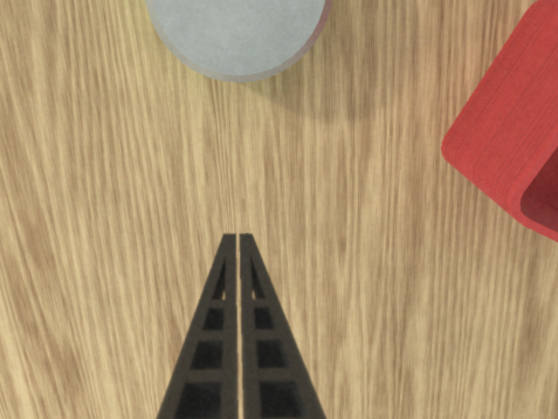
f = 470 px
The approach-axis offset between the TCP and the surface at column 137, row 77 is 15.3 cm.
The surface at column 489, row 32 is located 20.1 cm from the end effector's fingertips.
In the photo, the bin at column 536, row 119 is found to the right of the gripper.
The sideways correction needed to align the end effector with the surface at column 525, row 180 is 11.7 cm to the right.
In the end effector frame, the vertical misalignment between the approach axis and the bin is 0.2 cm up.
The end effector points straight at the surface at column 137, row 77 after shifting 5.3 cm to the left and 0.6 cm up.
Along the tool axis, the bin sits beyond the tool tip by 8.9 cm.
